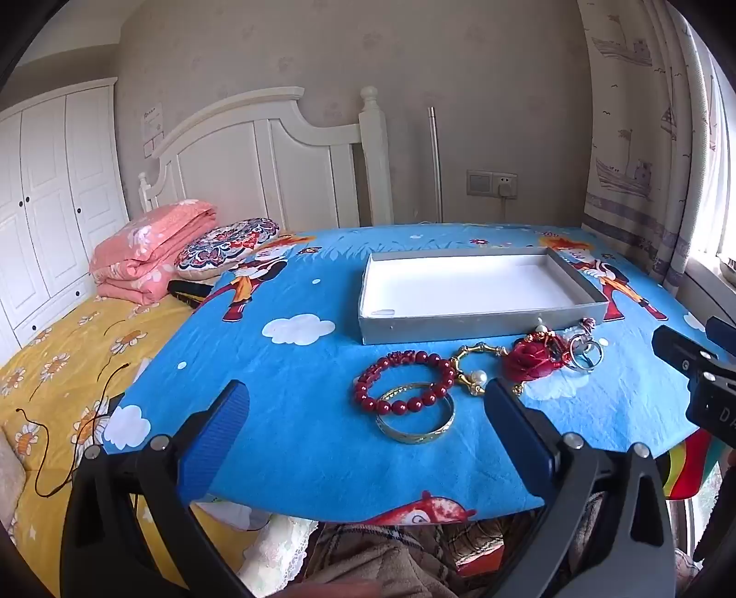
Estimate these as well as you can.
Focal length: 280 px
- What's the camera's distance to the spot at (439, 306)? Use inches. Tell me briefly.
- The distance between the lens and the spot at (439, 306) is 12.8 inches.
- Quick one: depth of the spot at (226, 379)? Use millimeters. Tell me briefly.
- In this image, the depth of the spot at (226, 379) is roughly 256 millimeters.
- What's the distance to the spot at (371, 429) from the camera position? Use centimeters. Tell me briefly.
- Along the camera's viewing axis, the spot at (371, 429) is 19.9 centimeters out.
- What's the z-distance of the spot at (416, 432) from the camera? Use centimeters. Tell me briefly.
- The range from the camera to the spot at (416, 432) is 19.0 centimeters.
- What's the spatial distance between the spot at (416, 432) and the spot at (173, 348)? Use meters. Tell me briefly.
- A string stretched from the spot at (416, 432) to the spot at (173, 348) would measure 0.315 meters.
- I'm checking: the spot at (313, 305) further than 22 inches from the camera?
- no
